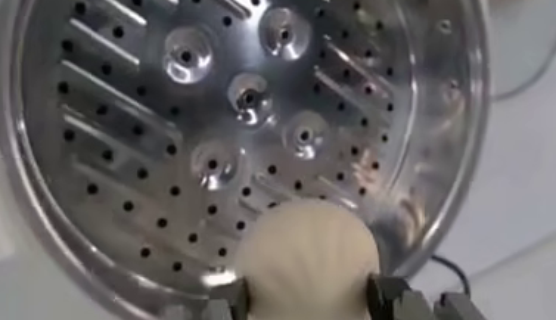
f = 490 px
Would you say the point at 73,171 is behind the point at 403,43, depth-wise, from the camera's view? Reply YES or NO.
NO
Quick one: depth of the point at 185,226? Answer in meters.
0.333 m
What's the camera's distance to the point at 410,248? Answer in meters.
0.342 m
Estimate the distance that separates the point at 81,151 and the point at 73,171. Answer in meters.
0.014 m
what is distance of the point at 459,162 to the camera
Answer in meters.
0.346 m
please estimate depth for the point at 81,151
Answer in meters.
0.302 m
